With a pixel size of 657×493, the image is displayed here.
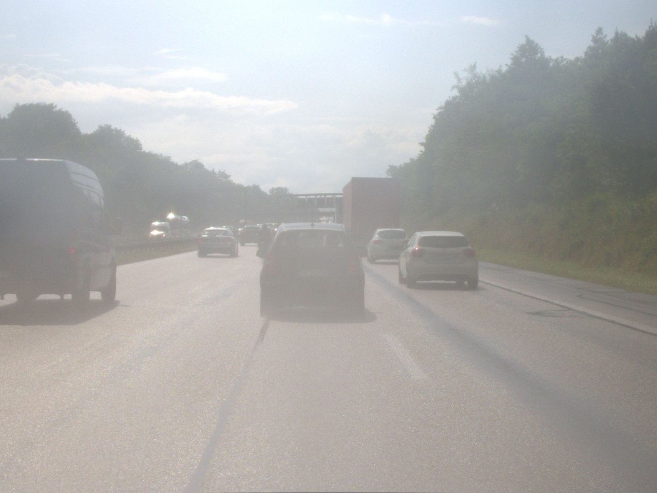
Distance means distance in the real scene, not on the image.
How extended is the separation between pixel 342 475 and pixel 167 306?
57.1ft

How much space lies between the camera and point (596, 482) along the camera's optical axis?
8365mm

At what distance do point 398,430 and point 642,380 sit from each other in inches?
171

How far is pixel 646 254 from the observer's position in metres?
49.9

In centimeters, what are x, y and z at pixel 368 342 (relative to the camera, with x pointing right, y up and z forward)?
(52, -123, 1814)

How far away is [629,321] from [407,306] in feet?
16.6

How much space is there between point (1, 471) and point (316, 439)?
2406 millimetres

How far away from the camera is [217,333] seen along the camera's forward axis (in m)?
19.6

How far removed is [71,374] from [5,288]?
8.97 m

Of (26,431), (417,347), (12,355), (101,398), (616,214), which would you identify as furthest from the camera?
(616,214)

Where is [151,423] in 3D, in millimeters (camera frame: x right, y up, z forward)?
(-1347, -1339, 10725)

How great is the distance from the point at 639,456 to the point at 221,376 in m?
5.62

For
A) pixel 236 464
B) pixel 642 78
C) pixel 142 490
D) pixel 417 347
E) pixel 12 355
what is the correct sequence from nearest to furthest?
pixel 142 490
pixel 236 464
pixel 12 355
pixel 417 347
pixel 642 78

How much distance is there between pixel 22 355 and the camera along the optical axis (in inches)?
635

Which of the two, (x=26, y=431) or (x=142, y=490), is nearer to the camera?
(x=142, y=490)

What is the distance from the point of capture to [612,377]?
14054 mm

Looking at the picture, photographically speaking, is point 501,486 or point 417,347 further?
point 417,347

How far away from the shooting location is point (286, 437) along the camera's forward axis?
10.1 metres

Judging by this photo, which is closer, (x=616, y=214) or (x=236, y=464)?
(x=236, y=464)

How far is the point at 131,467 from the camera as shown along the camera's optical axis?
28.6 ft

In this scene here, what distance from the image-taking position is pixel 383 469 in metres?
8.65

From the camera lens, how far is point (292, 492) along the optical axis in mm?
7892

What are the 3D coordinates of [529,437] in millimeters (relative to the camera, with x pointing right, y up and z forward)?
(1448, -1364, 10125)
